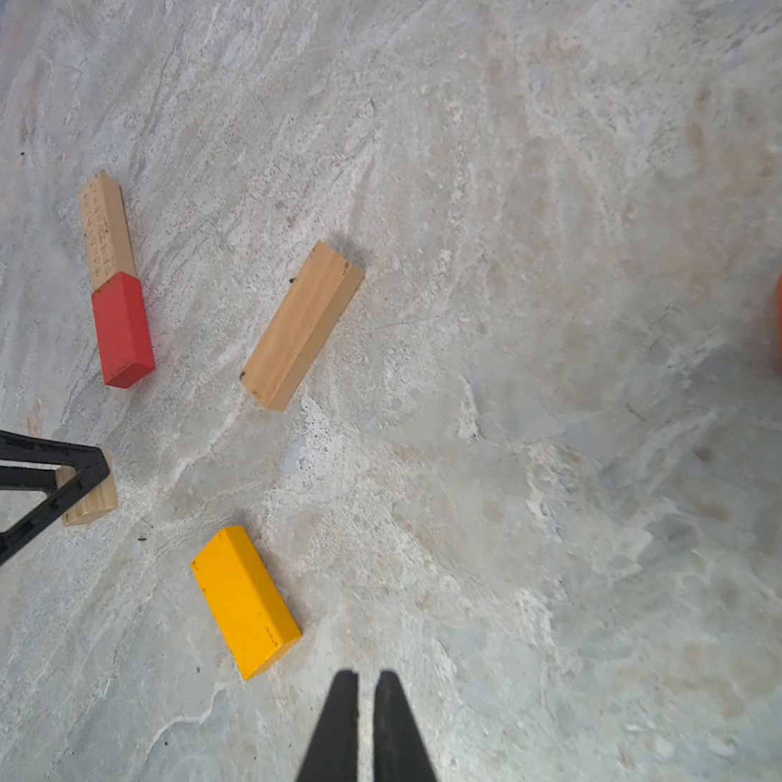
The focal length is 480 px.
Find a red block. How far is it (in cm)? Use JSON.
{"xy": [118, 299], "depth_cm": 29.3}
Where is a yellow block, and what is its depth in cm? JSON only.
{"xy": [260, 631], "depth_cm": 21.8}
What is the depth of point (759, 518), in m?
0.15
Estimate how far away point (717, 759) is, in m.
0.15
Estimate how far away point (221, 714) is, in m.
0.24
